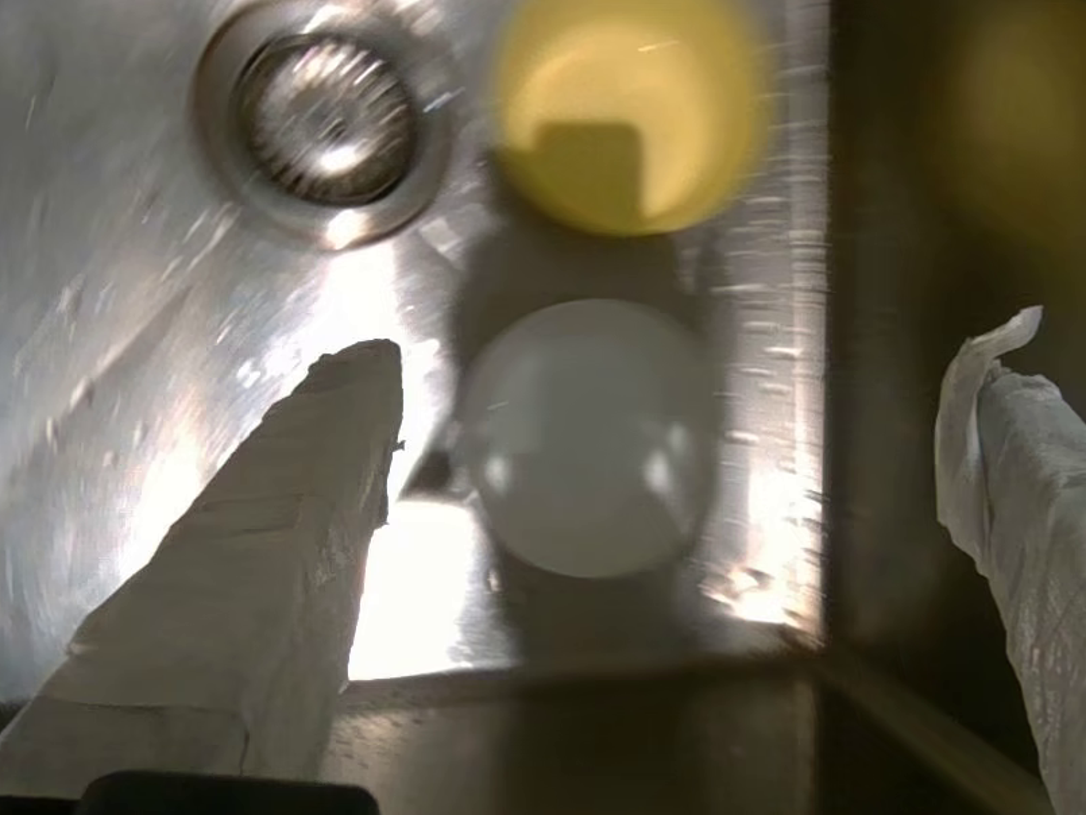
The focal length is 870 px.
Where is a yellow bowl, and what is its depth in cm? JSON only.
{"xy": [633, 62], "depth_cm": 40.2}
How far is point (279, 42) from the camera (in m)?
0.381
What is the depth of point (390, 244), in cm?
39.5
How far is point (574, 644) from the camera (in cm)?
41.2
